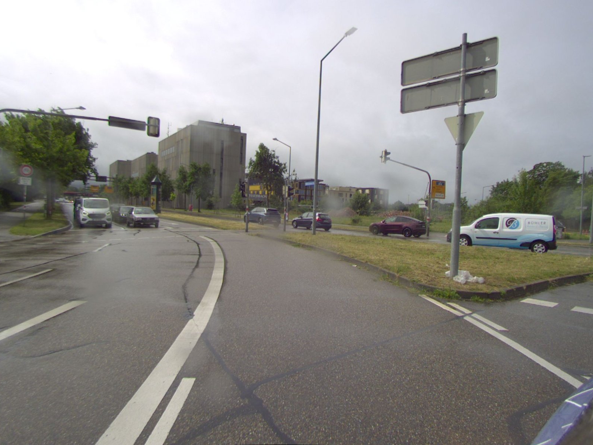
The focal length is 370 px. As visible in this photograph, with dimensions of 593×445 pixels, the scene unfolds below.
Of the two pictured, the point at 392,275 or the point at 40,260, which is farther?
the point at 40,260

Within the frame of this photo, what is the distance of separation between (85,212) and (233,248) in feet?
52.0

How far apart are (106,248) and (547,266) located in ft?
45.2

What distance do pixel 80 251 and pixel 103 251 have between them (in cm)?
76

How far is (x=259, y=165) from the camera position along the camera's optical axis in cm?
4910

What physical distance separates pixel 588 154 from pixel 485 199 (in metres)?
11.9

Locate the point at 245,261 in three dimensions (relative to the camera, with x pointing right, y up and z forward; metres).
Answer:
(-1.47, -1.08, 10.53)

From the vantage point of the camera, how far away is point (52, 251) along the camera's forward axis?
11.7m

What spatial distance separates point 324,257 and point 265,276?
3.74 meters

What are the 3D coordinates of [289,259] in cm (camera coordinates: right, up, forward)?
(-24, -108, 1131)

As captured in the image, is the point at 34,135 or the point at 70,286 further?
the point at 34,135

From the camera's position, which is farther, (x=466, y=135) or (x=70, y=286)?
(x=466, y=135)

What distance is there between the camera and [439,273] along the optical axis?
8.25 metres

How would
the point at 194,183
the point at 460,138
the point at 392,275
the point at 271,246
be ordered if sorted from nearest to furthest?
the point at 460,138, the point at 392,275, the point at 271,246, the point at 194,183

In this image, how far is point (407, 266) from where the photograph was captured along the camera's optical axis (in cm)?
870

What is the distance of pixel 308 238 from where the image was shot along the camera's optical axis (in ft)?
54.8

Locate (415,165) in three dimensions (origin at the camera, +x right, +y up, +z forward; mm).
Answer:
(9612, 4450, 30119)

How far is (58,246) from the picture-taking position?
42.7ft

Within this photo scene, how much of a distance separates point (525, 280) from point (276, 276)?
5.36 metres

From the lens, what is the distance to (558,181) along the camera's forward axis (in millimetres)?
80450

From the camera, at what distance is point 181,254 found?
39.5 ft

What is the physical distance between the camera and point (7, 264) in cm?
902

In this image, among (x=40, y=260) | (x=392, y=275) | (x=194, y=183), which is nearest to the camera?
(x=392, y=275)
